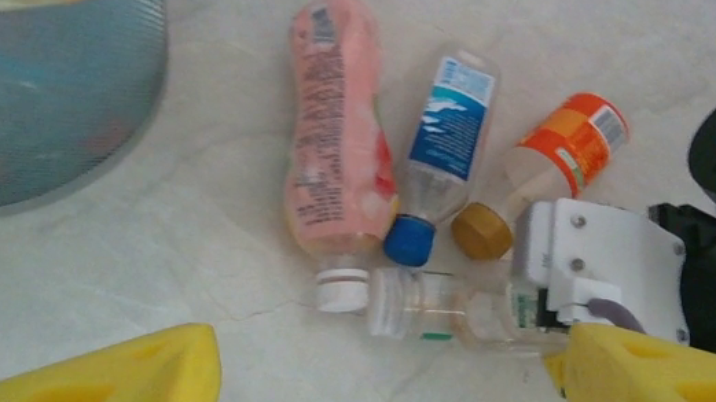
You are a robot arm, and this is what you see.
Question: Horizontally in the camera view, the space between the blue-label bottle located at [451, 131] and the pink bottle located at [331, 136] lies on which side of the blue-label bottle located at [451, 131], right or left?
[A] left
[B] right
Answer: A

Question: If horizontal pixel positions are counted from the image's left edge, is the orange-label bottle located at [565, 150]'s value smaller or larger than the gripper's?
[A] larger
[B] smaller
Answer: A

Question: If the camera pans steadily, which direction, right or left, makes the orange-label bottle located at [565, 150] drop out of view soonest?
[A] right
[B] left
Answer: B

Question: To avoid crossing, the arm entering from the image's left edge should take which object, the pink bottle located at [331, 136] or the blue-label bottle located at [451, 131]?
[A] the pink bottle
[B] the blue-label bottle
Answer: A

